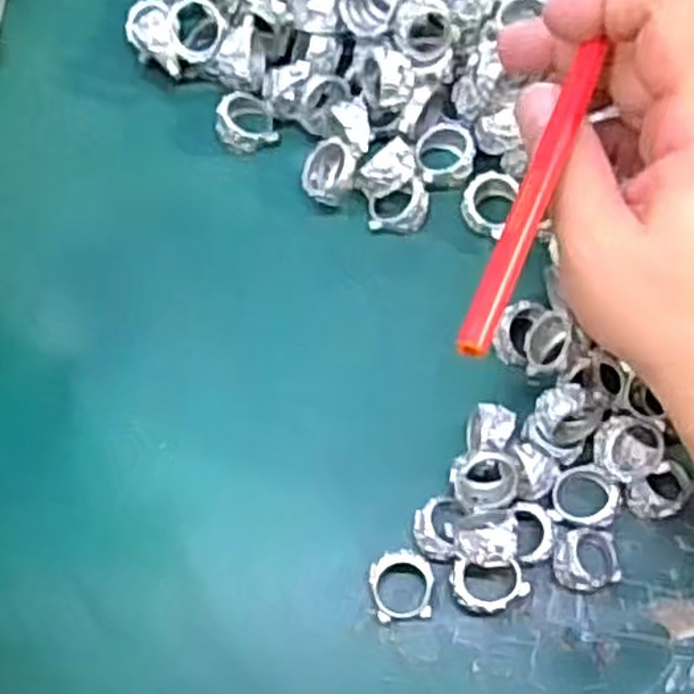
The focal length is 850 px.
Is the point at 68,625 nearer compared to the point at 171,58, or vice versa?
the point at 68,625

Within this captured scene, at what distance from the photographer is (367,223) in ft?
1.206

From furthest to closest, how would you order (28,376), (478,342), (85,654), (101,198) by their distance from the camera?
(101,198)
(28,376)
(85,654)
(478,342)

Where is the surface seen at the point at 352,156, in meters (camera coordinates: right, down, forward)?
(0.003, -0.072, 0.360)

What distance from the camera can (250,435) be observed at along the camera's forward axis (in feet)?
1.095

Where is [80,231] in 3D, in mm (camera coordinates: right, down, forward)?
(-113, -46, 380)

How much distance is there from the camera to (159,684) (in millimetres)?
297

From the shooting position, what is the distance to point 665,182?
252 mm

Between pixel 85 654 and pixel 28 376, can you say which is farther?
pixel 28 376

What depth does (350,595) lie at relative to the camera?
1.007 feet

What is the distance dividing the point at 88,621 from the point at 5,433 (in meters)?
0.085

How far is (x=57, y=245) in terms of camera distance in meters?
0.378

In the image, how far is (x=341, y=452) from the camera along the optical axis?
0.330 meters

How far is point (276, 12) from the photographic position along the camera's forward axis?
38.8cm

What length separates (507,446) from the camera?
12.05 inches

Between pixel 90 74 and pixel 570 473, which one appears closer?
pixel 570 473

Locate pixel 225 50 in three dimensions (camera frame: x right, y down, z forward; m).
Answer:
(-0.050, -0.118, 0.382)

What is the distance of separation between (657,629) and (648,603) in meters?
0.010

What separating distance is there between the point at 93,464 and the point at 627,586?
210mm

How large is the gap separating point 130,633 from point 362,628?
0.286ft

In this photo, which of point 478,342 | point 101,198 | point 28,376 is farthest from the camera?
point 101,198

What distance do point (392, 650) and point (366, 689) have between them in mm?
17

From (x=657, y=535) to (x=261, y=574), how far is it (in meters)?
0.150
